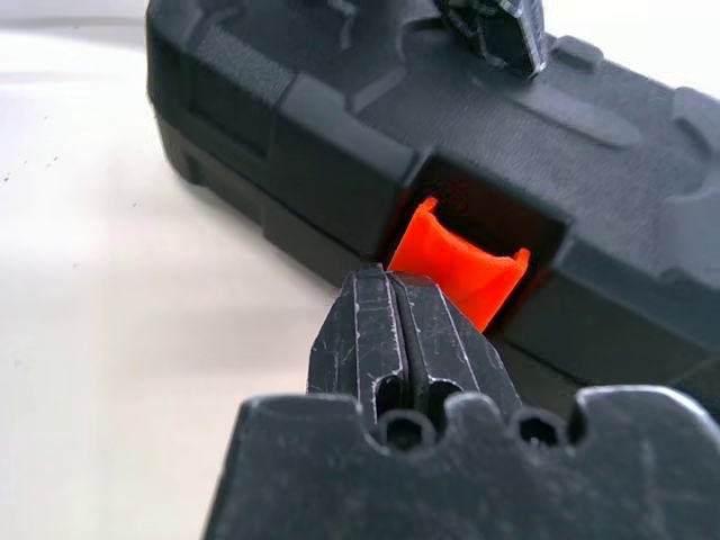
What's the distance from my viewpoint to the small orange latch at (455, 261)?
9.2 centimetres.
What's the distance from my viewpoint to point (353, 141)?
10.6 centimetres.
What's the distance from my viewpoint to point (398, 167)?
10.2 centimetres.
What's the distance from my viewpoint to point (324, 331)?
7.3 centimetres.
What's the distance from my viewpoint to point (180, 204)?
15.7 centimetres.
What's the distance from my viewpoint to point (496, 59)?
14.2 centimetres.
